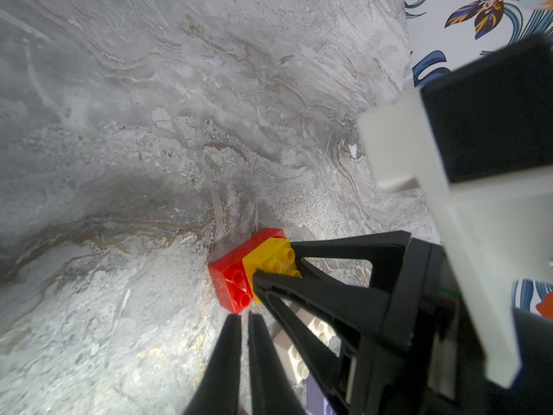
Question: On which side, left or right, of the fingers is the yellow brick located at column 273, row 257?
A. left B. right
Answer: B

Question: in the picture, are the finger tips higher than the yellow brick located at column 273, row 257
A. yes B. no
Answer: B

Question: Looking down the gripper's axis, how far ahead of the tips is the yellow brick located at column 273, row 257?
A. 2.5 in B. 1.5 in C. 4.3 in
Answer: A

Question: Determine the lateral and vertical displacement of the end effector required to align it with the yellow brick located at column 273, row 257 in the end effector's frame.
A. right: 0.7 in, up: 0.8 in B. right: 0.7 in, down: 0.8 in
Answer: B

